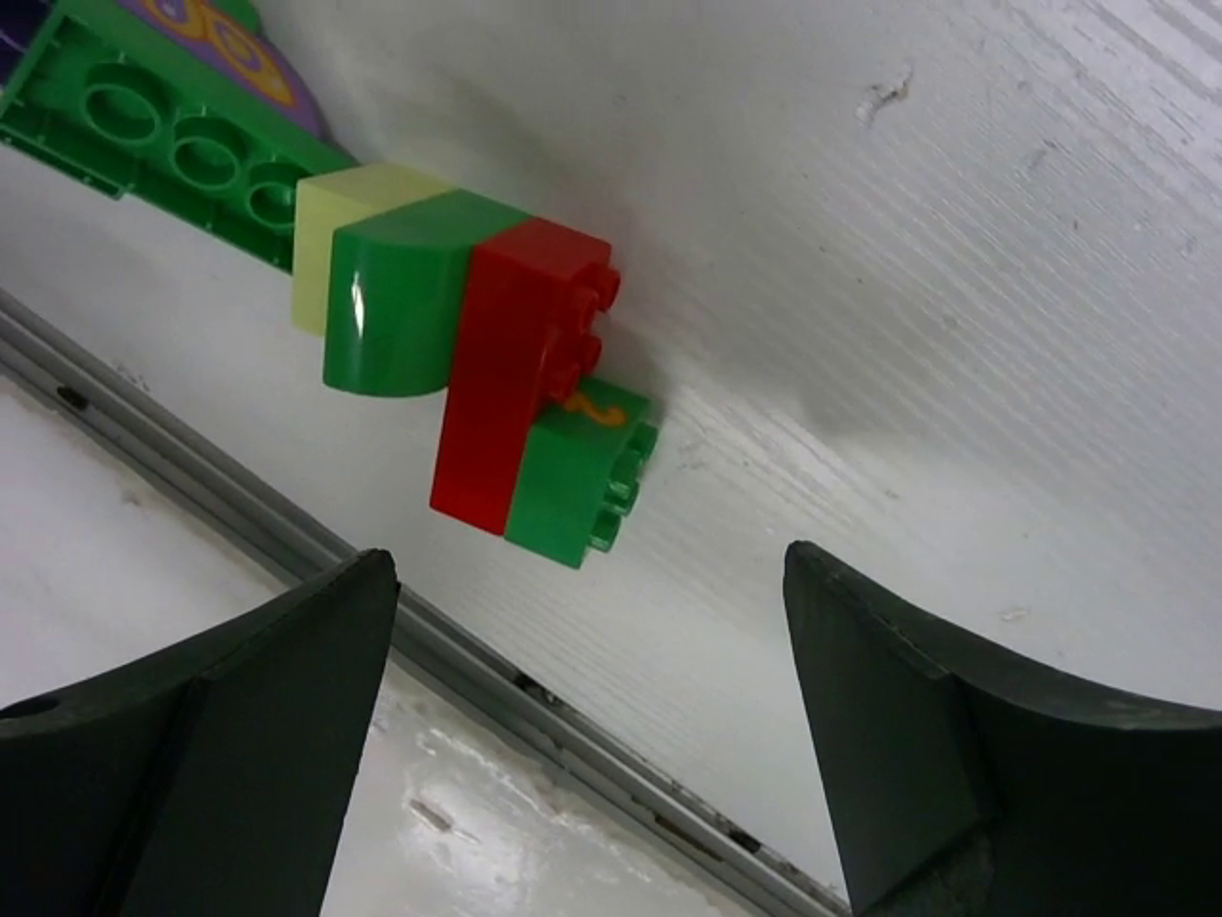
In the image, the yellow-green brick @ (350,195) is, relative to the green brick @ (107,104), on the right.
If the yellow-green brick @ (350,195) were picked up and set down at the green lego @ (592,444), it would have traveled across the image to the right.
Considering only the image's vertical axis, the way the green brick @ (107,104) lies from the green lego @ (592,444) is up.
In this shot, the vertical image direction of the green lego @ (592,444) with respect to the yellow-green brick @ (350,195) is down.
